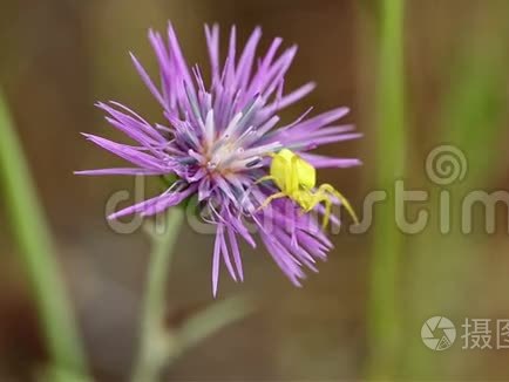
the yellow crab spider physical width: 0.007m.
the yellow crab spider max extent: 0.010m.
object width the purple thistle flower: 0.029m.
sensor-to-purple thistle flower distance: 0.138m.
